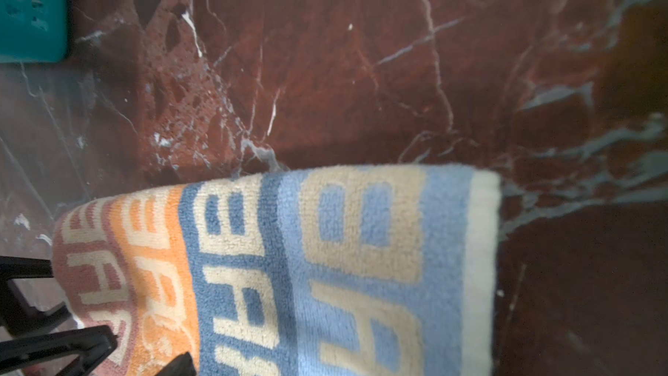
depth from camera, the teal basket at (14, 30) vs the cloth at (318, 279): farther
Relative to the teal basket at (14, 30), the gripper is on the right.
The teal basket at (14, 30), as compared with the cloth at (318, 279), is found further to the left in the image.
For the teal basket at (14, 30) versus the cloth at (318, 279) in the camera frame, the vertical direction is up.
